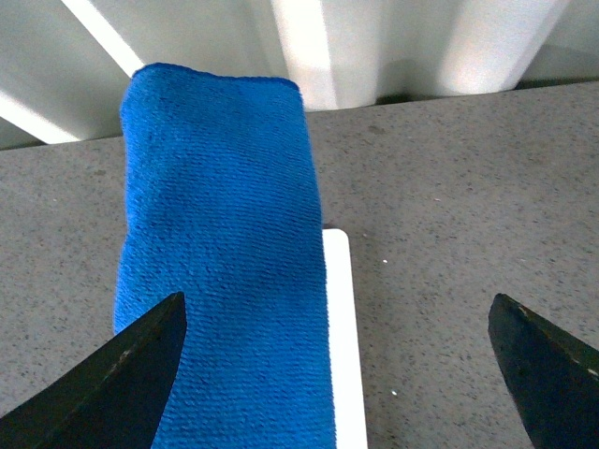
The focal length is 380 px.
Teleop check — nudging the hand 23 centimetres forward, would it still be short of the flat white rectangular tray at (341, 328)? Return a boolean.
False

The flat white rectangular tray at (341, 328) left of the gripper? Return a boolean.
False

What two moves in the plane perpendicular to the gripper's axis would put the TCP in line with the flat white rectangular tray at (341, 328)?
Right by 2.4 centimetres and down by 14.4 centimetres

